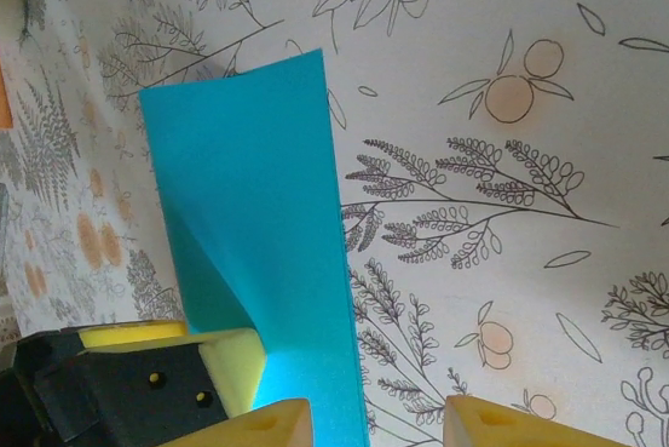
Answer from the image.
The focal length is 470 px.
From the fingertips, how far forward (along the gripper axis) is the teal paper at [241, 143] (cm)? 10.5
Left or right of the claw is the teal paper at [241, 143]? left
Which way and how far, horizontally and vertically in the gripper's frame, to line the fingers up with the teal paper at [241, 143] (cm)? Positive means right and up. -4.9, 3.0
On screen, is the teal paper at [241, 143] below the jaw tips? no
